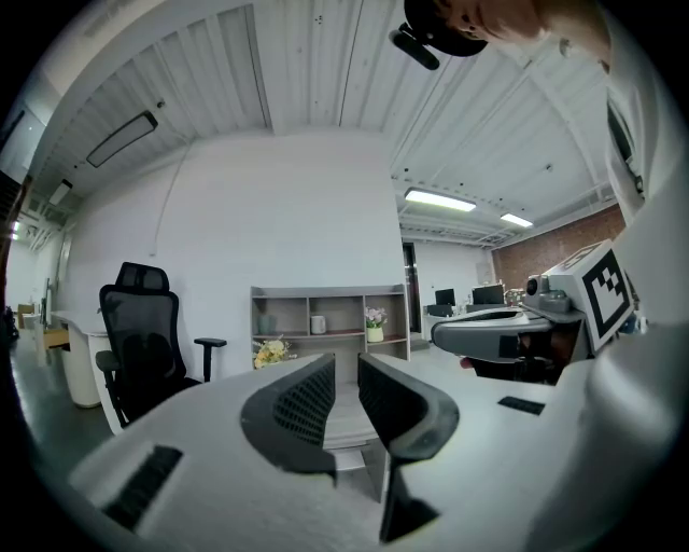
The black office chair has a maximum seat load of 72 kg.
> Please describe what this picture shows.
A wide-angle view from a gripper shows an office with a grey shelving unit against a white wall, a black swivel chair to the left, and part of a person at the upper right.
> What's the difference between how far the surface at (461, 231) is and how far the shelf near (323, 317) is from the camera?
278.1 cm
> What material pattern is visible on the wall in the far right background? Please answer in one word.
Brick
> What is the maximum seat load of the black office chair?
The maximum seat load of the black office chair is 72 kg.
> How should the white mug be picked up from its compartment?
Gently, by its sides or handle.
